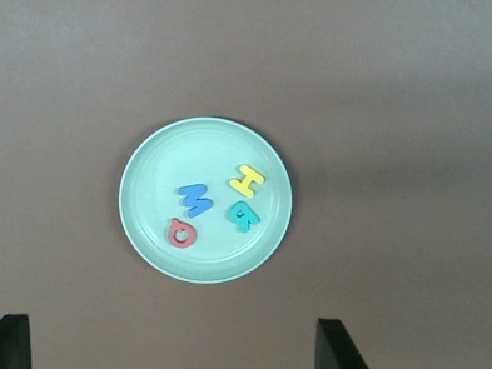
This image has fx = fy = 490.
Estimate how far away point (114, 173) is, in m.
0.579
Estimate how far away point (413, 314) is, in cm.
61.4
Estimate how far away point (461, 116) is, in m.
0.565
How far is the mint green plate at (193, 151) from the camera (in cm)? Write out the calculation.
Actual size: about 19.9 cm
Edge pixels: (119, 200), (291, 200)
Size in the image = 291 - 119 = 172 px
Depth = focal length * actual size / size in the image = 490 * 19.9 / 172 = 56.7 cm
